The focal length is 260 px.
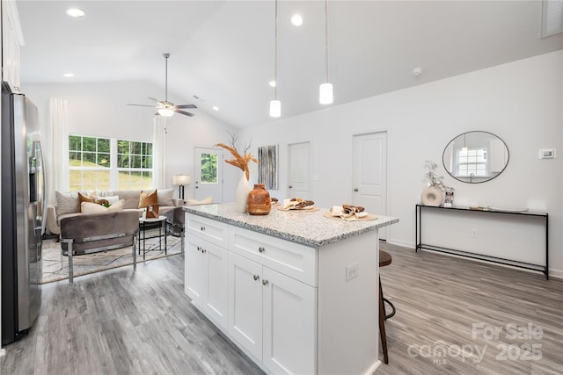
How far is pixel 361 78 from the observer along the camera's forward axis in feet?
13.6

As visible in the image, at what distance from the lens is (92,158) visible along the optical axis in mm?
5672

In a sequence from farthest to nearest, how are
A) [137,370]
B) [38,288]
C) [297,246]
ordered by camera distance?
[38,288] → [137,370] → [297,246]

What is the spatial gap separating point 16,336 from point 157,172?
16.1ft

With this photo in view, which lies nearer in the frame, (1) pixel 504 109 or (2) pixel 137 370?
(2) pixel 137 370

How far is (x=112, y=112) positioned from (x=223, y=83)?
8.79ft

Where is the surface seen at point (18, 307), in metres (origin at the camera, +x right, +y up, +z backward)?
(-1.87, -0.86, -1.82)

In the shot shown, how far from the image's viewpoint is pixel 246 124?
23.7 ft

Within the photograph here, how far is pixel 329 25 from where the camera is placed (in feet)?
11.0

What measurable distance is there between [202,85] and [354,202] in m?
4.22

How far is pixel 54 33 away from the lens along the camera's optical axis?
3178mm

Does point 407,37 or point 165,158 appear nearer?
point 407,37

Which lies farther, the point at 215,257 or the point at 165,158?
the point at 165,158

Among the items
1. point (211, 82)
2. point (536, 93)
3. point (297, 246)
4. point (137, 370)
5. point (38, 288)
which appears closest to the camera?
point (297, 246)

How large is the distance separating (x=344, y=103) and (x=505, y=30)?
2482mm

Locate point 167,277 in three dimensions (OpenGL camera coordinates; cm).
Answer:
(-132, -105, -297)

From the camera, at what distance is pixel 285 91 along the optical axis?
5070mm

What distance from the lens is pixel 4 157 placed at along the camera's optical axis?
1.74 metres

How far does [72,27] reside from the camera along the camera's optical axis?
3137 mm

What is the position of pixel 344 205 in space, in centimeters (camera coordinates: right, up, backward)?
(45, -13, -184)

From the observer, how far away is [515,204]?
10.6 feet

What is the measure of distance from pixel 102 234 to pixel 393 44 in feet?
14.0

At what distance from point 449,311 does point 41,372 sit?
2988 millimetres
